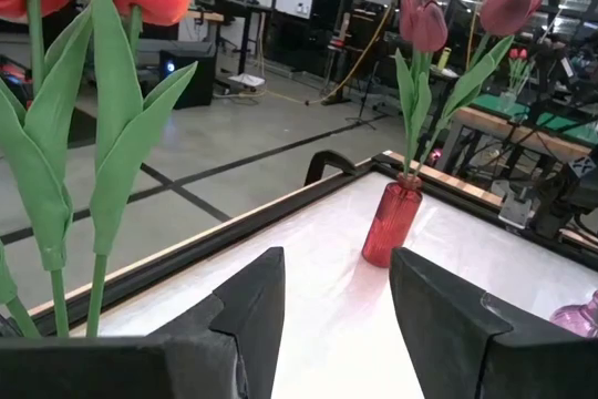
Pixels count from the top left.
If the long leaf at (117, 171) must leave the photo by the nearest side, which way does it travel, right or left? left
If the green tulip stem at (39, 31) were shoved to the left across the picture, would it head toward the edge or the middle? the edge
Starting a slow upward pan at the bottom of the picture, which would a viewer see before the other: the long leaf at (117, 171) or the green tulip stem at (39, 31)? the long leaf
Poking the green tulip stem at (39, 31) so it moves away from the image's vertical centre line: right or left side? right
